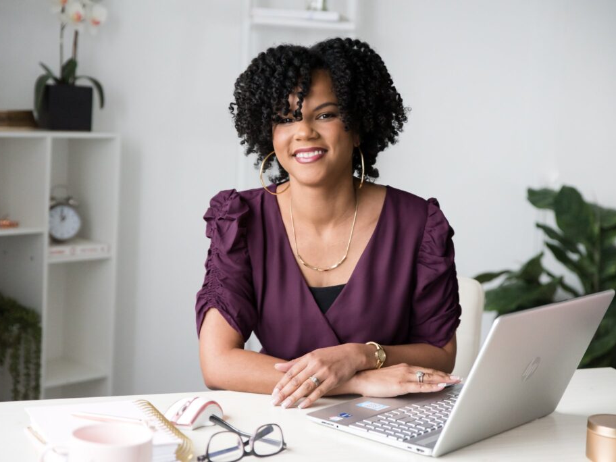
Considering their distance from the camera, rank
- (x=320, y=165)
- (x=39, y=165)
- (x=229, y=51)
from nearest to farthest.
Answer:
(x=320, y=165), (x=39, y=165), (x=229, y=51)

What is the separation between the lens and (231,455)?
4.23 ft

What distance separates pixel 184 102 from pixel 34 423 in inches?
91.4

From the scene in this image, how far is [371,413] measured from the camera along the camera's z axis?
152cm

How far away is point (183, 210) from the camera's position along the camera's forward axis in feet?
11.7

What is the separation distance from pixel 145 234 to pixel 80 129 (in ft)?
2.09

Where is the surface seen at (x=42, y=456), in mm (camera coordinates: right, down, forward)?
(-356, 303, 1096)

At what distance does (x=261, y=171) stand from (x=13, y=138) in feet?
4.46

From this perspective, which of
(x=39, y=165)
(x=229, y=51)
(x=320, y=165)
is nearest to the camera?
(x=320, y=165)

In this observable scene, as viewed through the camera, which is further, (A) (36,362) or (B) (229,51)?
(B) (229,51)

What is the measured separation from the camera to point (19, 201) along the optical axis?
9.96 feet

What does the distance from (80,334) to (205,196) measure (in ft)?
2.60

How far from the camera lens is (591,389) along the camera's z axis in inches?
71.1

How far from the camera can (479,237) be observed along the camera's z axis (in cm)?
401

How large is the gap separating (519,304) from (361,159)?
162 cm

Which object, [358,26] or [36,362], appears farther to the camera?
[358,26]

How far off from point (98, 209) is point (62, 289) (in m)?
0.41

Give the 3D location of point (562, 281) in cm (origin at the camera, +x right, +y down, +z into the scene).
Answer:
(113, 22, 363)

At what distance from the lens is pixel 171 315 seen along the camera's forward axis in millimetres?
3613

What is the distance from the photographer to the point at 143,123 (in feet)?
11.2

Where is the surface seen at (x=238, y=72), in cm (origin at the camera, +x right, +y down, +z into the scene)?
(-30, -69, 358)

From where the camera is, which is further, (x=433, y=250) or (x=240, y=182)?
(x=240, y=182)

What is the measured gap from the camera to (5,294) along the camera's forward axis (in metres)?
3.14
